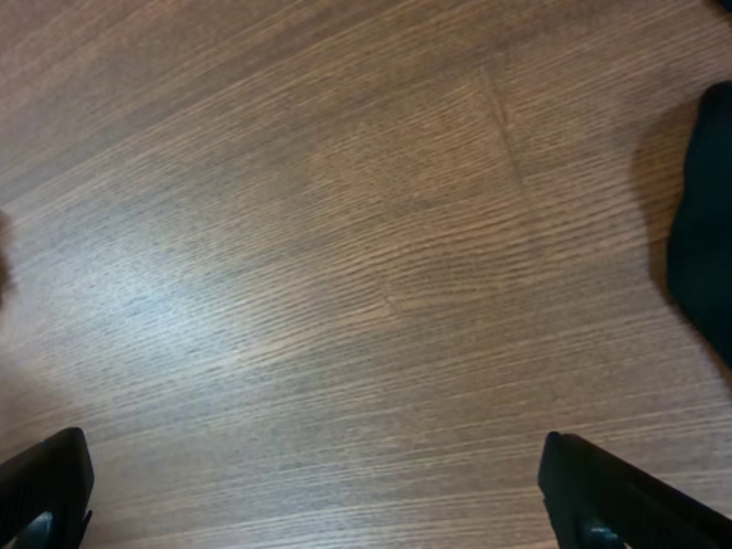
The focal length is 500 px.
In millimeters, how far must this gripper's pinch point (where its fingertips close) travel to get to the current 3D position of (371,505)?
185

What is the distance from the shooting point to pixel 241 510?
0.907 ft

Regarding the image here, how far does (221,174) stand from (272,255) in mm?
54

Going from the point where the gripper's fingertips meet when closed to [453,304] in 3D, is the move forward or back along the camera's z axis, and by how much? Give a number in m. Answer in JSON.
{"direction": "forward", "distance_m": 0.149}

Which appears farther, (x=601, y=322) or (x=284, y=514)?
(x=284, y=514)

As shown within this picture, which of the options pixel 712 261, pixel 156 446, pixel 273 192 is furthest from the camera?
pixel 156 446

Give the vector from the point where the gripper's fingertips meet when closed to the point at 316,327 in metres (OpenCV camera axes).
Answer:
(-0.019, -0.007, 0.166)

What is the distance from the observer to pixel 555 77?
228 mm

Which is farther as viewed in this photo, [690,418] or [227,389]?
[227,389]

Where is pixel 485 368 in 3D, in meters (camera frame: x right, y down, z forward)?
(0.056, 0.045, 0.241)

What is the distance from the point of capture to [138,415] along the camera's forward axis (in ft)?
0.95

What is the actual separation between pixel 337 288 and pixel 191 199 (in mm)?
100

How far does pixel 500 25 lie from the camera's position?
0.23 meters

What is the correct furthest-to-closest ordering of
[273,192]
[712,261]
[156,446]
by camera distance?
1. [156,446]
2. [273,192]
3. [712,261]

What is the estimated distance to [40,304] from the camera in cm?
30.4

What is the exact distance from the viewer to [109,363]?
29.3 cm

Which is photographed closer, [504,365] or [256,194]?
[504,365]

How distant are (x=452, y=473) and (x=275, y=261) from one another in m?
0.14

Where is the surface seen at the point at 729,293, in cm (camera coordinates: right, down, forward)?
(14.6, 0.8, 21.0)

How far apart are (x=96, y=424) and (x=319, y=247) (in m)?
0.19

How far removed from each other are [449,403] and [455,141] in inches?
5.00

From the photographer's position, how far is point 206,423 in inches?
10.98

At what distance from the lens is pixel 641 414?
0.23 m

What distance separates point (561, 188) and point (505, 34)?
2.98 inches

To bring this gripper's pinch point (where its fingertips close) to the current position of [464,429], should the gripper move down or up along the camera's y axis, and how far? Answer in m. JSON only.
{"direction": "down", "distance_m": 0.041}

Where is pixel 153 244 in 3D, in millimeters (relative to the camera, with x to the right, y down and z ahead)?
(-125, -18, 281)

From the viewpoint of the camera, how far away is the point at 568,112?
22.8 centimetres
